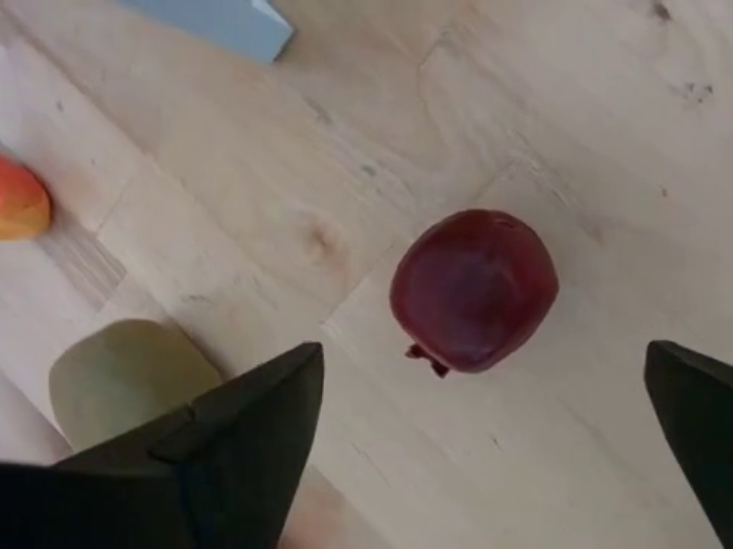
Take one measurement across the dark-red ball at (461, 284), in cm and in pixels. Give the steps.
Real size ≈ 4.1 cm
Edge pixels: (416, 239), (521, 344)
Size in pixels = sqrt((521 - 416)^2 + (344 - 239)^2) = 148 px
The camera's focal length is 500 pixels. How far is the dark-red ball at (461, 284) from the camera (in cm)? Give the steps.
Depth = focal length * real size / size in pixels = 500 * 4.1 / 148 = 13.9 cm
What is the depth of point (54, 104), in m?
0.200
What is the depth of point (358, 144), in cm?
17.1
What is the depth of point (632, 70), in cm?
14.5
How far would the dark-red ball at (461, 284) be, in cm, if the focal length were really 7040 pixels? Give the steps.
Depth = focal length * real size / size in pixels = 7040 * 4.1 / 148 = 195.0 cm
